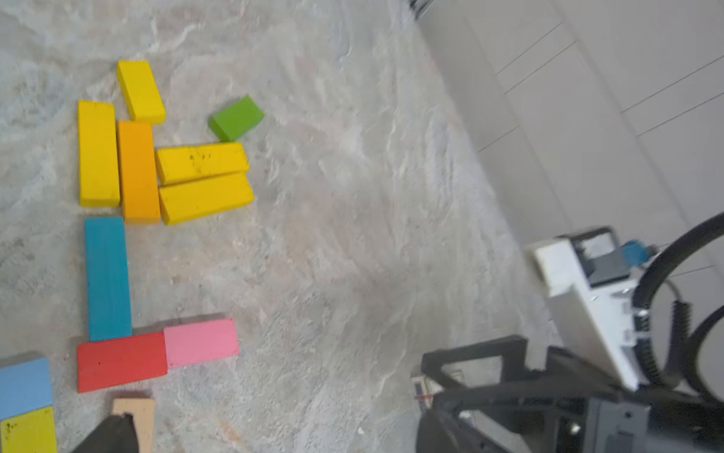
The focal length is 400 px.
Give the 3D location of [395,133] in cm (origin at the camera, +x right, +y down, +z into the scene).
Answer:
(4.3, -12.9, 60.6)

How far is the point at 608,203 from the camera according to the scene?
0.67 m

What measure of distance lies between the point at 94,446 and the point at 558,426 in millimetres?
248

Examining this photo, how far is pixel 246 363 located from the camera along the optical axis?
0.34 metres

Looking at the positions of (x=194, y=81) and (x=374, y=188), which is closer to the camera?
(x=194, y=81)

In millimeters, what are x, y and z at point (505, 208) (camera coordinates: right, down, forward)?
(238, -31, 767)

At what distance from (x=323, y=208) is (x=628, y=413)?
30.1 cm

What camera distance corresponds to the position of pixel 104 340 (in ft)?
0.86

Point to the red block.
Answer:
(122,359)

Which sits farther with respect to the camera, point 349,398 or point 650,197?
point 650,197

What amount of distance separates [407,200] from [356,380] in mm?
241

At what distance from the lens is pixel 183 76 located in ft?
1.30

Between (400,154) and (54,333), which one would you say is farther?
(400,154)

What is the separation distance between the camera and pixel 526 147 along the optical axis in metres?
0.74

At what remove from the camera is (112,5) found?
367mm

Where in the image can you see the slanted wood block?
(143, 446)

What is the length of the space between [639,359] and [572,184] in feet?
1.53

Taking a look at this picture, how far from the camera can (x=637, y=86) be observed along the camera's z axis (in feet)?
2.07

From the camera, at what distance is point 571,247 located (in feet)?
0.95
